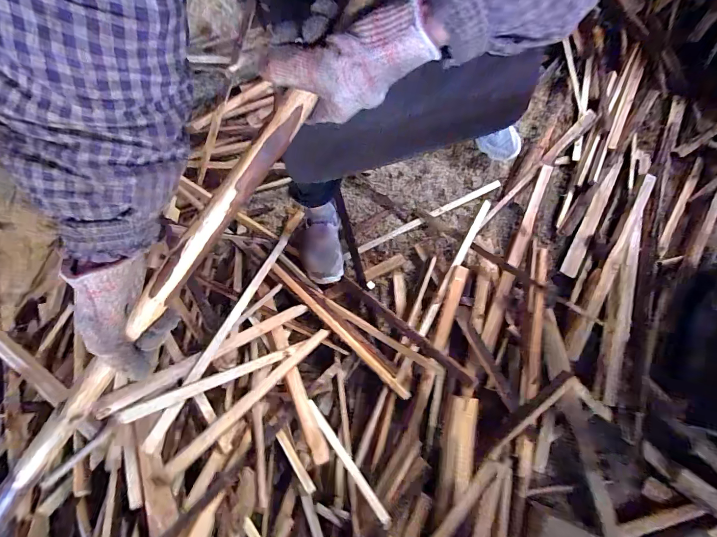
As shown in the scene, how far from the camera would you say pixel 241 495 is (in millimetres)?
653

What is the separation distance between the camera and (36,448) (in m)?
0.39

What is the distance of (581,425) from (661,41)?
1.11 meters

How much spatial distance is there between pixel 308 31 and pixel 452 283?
0.65 m

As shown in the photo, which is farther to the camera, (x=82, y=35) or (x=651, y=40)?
(x=651, y=40)

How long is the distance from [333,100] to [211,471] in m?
0.60

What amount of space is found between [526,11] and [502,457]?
0.81 m

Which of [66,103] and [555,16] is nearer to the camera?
[66,103]

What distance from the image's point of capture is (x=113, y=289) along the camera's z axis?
0.32m

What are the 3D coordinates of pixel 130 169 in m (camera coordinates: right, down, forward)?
(-0.171, -0.074, 0.266)

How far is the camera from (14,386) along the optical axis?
1.773 ft

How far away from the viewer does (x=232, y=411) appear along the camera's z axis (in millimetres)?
614

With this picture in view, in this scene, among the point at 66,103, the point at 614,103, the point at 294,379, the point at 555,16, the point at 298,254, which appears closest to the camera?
the point at 66,103

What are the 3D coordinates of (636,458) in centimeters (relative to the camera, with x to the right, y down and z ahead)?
(61.4, 42.1, 78.4)

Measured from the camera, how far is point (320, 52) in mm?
259

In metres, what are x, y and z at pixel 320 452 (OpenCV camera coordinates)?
(-0.067, 0.327, 0.629)

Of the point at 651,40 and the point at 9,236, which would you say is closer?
the point at 9,236

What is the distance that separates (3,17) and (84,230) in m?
0.15

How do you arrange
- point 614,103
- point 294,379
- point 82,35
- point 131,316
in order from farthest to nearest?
point 614,103, point 294,379, point 131,316, point 82,35

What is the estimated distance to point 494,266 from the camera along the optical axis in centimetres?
87.6

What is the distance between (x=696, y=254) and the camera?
0.85 metres

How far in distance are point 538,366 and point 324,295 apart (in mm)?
508

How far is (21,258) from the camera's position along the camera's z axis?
2.975ft
